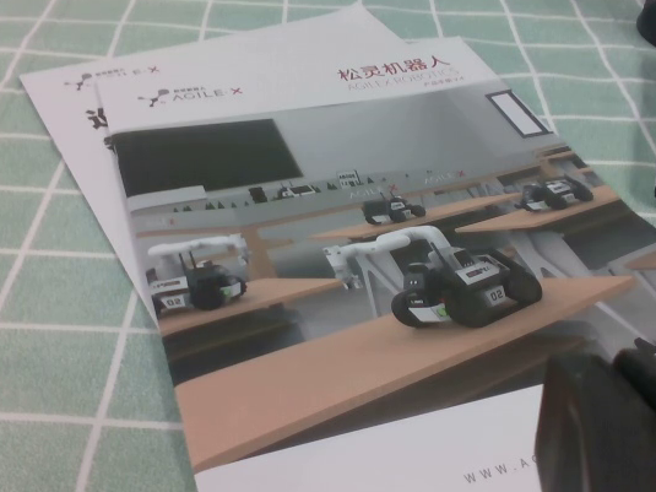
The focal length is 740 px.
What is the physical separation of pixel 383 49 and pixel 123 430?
0.916 ft

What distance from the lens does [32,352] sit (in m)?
0.274

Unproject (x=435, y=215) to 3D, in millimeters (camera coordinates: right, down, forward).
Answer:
(47, -13, 324)

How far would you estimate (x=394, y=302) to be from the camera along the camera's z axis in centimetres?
28.3

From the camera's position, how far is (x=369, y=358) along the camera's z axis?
10.35 inches

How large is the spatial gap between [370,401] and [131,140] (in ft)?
0.616

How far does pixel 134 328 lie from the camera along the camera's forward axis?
28.3 centimetres

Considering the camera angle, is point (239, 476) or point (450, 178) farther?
point (450, 178)

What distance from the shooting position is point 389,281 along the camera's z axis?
292 millimetres

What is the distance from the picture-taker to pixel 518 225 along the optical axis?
1.050 feet

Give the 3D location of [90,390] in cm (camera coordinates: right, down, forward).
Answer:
(-8.3, 5.1, 26.2)

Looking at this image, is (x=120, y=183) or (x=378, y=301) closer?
(x=378, y=301)

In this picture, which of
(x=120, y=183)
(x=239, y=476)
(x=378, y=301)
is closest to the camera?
(x=239, y=476)

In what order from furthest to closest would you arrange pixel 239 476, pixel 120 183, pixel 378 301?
1. pixel 120 183
2. pixel 378 301
3. pixel 239 476

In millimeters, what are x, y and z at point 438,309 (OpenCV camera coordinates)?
(41, 24, 280)

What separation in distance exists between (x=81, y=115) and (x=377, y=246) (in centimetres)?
17.8

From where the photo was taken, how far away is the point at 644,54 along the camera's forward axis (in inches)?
17.45

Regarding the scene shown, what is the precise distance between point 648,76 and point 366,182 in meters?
0.194

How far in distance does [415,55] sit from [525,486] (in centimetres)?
27.7

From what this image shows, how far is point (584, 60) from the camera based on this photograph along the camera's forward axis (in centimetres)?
43.7

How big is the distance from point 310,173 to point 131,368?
0.416 feet

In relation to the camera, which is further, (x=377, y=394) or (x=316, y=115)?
(x=316, y=115)

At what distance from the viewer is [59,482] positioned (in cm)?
23.5
